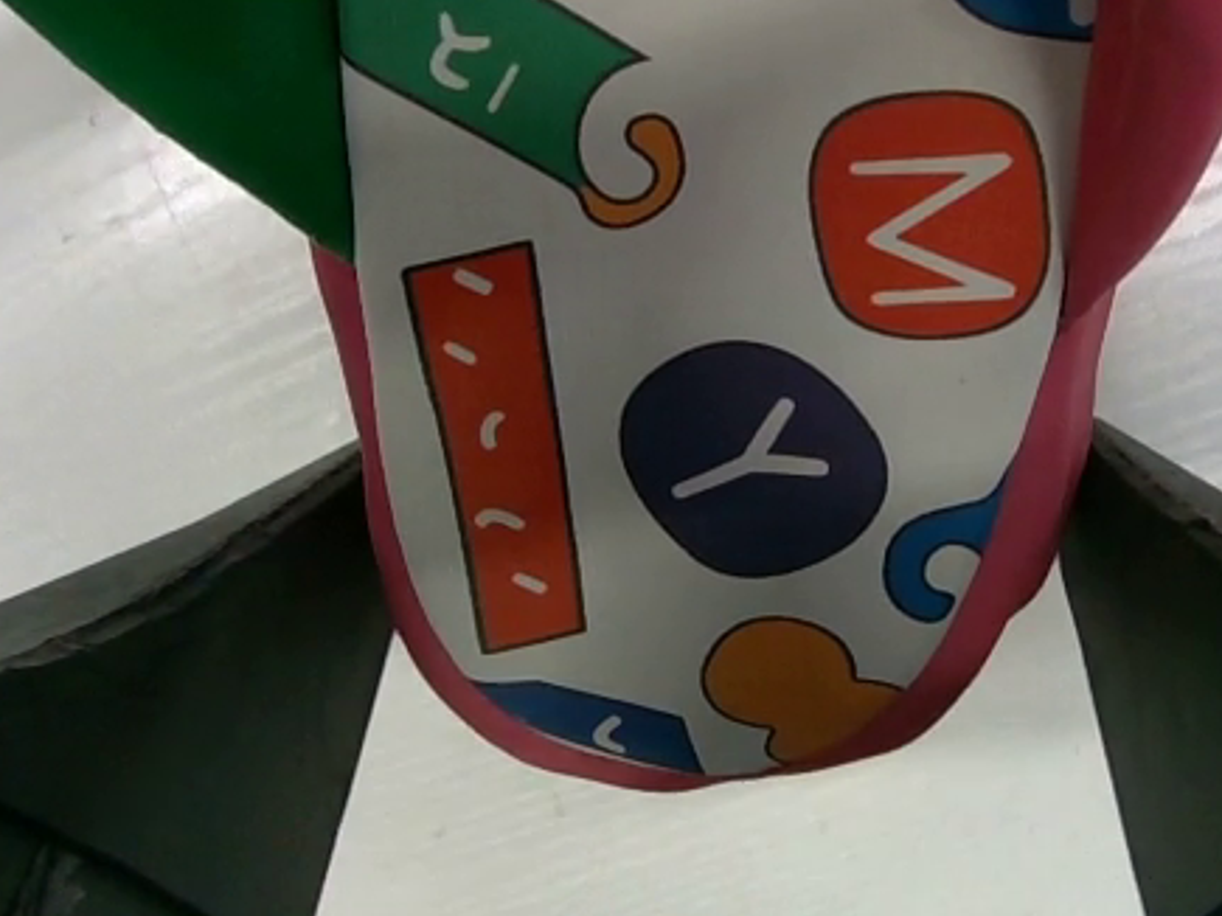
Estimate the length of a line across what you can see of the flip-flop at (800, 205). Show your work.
Physical size: about 7.4 cm
Endpoints: (355, 205), (1178, 205)
Size in the image = 1178 - 355 = 823 px
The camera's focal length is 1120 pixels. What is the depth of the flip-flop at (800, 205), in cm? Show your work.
Depth = focal length * physical size / size in the image = 1120 * 7.4 / 823 = 10.1 cm
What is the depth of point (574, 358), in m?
0.107
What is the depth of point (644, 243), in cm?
10.3
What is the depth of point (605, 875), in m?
0.181
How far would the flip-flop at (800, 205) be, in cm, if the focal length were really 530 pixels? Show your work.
Depth = focal length * physical size / size in the image = 530 * 7.4 / 823 = 4.8 cm
